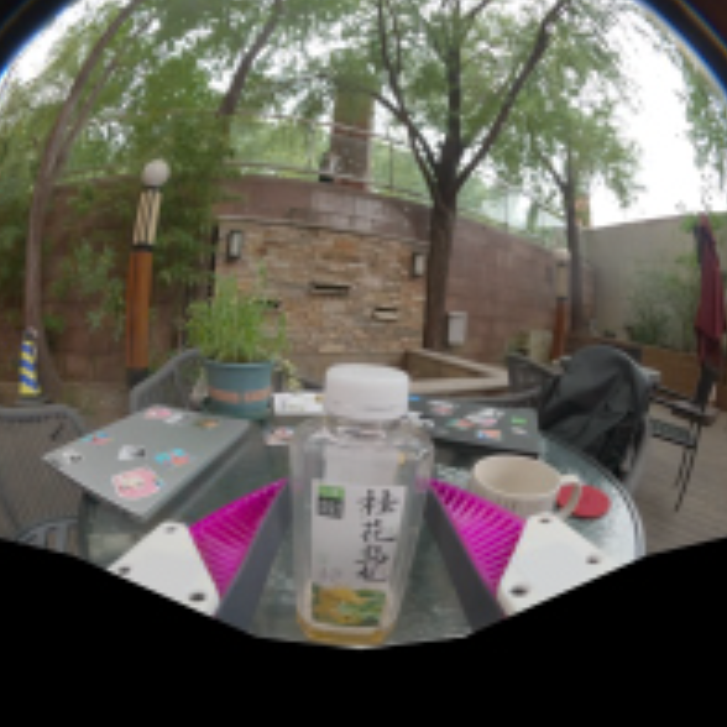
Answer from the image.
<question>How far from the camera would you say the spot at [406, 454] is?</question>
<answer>about 0.12 m</answer>
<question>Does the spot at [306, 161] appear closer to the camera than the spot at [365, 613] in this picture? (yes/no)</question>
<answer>no</answer>
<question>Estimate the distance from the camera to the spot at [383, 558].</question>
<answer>about 0.13 m</answer>
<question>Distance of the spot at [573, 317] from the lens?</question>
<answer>about 3.77 m</answer>
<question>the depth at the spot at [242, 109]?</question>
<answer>about 2.73 m</answer>
